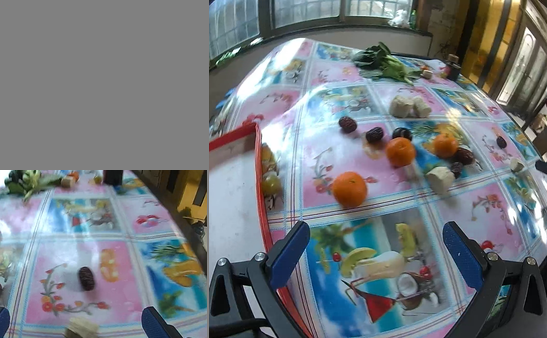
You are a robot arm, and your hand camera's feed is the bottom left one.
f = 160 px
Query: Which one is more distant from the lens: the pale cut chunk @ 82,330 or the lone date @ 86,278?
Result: The lone date.
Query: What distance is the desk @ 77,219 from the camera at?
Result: Roughly 26.9 cm.
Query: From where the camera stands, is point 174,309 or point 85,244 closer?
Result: Point 174,309.
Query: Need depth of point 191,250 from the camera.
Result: Roughly 23.6 cm.
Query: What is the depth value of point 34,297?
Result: Roughly 15.9 cm.
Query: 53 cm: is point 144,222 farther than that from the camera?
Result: Nope.
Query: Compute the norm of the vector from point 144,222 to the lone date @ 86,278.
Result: Roughly 17.3 cm.
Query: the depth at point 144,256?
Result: Roughly 22.3 cm.
